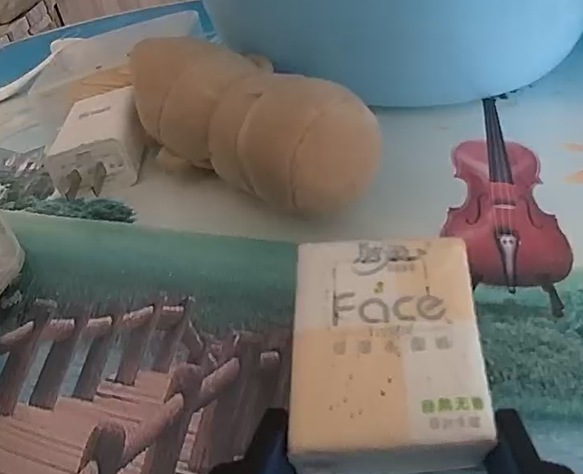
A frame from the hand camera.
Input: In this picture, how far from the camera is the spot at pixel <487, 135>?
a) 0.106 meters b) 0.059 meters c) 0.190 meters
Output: c
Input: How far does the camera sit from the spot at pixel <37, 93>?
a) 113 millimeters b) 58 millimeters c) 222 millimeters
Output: c
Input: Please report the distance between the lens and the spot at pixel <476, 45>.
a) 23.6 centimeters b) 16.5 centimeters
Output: b
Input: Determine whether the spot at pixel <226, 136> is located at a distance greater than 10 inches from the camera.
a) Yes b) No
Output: b
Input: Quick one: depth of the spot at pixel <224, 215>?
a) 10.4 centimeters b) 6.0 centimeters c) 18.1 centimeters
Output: c
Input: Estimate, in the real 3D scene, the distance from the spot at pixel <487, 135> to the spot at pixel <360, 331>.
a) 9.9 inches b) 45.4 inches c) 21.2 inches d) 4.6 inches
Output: d
